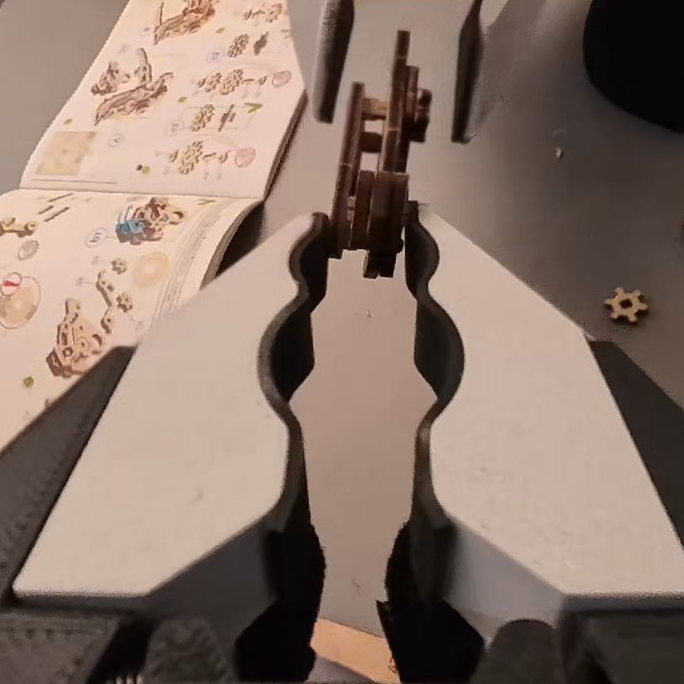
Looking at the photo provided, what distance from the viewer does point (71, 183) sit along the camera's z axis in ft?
1.041

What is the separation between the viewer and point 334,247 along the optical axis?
0.443 feet

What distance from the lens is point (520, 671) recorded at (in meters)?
0.060

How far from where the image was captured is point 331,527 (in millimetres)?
206

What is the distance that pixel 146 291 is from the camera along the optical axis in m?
0.252

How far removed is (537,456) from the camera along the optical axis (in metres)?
0.078

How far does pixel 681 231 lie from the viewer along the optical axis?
0.203 metres

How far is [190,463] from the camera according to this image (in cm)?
8.0

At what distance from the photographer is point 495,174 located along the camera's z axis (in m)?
0.236
